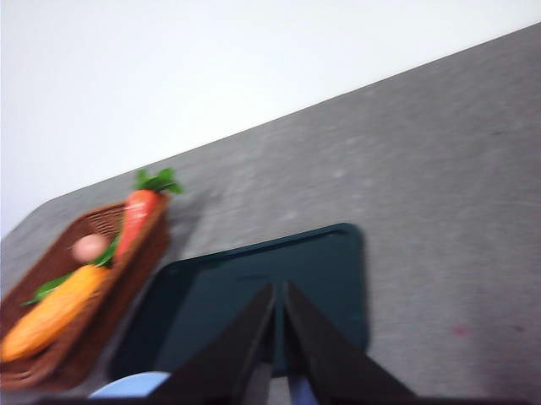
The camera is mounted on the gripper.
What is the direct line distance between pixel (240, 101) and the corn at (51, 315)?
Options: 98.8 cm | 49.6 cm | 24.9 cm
49.6 cm
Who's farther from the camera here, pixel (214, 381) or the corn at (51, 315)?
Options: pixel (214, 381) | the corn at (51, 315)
the corn at (51, 315)
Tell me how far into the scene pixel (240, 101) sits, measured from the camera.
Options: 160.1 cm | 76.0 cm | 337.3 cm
76.0 cm
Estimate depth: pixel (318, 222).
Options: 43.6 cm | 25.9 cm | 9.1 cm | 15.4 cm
43.6 cm
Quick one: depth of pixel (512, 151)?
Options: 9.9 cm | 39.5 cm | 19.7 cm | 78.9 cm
39.5 cm
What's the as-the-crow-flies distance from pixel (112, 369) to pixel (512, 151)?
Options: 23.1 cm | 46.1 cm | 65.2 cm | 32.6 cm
46.1 cm
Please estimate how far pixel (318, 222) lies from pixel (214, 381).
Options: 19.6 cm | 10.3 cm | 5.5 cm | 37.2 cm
37.2 cm
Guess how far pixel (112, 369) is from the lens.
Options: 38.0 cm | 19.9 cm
38.0 cm
